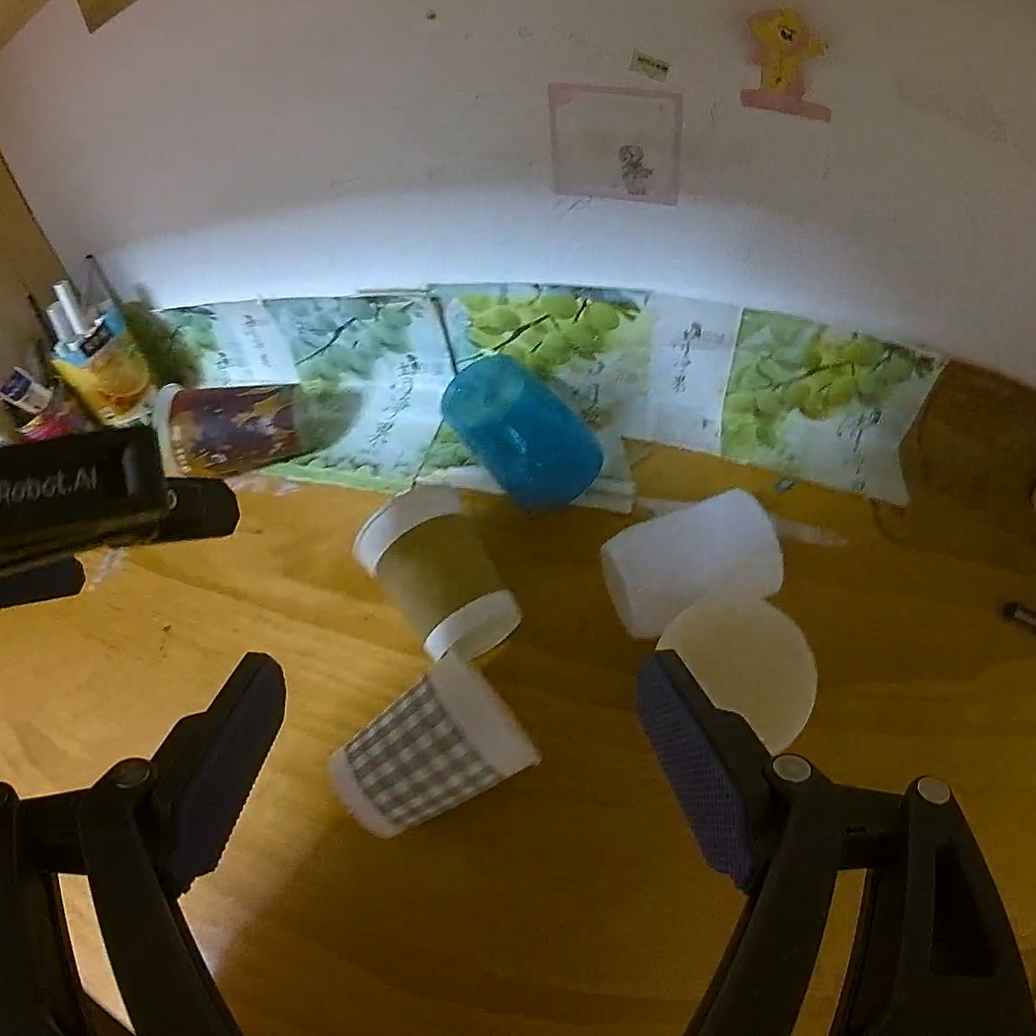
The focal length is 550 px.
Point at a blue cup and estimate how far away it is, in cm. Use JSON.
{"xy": [530, 441], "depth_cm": 32.9}
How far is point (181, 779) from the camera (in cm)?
7.1
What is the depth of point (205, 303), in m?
0.43
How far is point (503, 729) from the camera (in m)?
0.22
